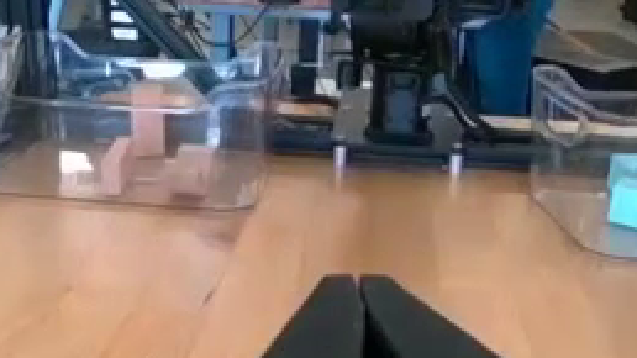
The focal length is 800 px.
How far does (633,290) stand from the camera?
0.544m

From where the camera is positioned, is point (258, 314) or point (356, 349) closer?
point (356, 349)

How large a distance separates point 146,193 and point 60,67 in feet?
0.646

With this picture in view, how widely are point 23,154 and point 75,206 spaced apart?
0.073 meters

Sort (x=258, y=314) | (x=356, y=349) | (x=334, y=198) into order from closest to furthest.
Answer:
(x=356, y=349) → (x=258, y=314) → (x=334, y=198)

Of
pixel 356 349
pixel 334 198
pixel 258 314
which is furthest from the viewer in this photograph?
pixel 334 198

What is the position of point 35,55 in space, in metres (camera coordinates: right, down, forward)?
(-0.273, -0.119, 0.765)

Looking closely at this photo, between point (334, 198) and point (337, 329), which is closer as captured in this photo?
point (337, 329)

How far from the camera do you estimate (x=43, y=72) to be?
2.512 ft

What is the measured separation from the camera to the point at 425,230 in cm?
61.8

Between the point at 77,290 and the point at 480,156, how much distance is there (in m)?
0.408

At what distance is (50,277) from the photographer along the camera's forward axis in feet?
1.710

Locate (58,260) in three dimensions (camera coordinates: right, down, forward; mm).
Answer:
(-179, 56, 544)

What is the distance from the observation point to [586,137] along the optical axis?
2.254ft

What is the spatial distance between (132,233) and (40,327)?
13.8cm

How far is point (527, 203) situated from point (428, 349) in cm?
62.1

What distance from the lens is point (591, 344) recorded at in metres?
0.477

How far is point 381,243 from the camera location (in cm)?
59.5

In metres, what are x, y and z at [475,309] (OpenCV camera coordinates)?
(0.099, 0.083, 0.511)

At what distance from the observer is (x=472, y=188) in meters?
0.708

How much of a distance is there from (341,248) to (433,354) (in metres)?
0.502

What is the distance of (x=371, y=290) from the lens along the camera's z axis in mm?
100
